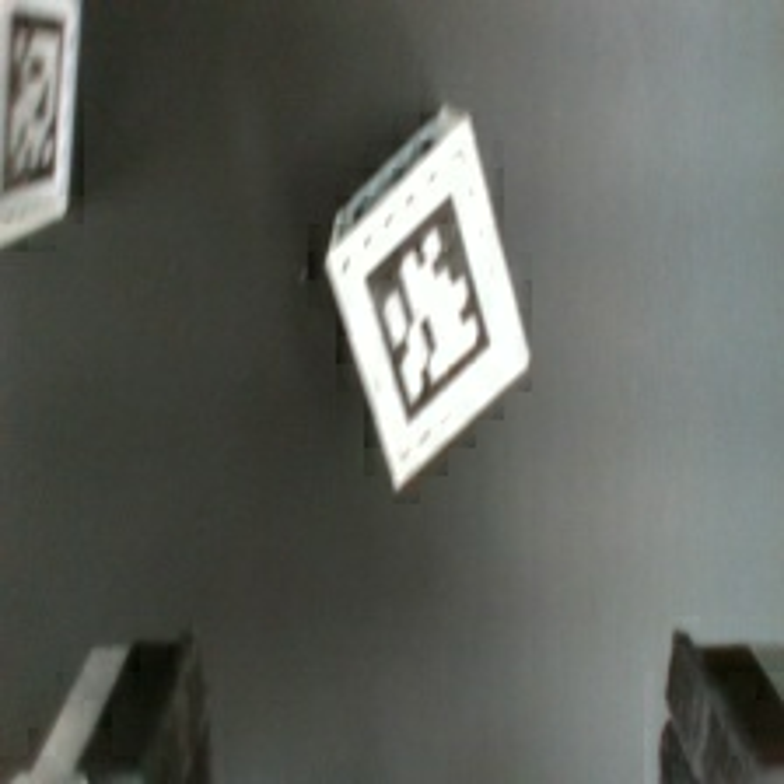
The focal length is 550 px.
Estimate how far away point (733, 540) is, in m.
0.16
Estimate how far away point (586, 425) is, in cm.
14.9
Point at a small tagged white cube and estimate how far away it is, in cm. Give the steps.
Location: (418, 271)
Edge pixels: (343, 318), (506, 277)
Apparent size = √((506 - 343)² + (318 - 277)²) = 168 px
Real size ≈ 3.3 cm
Depth = focal length · real size / apparent size = 550 · 3.3 / 168 = 10.8 cm
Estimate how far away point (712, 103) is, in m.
0.14
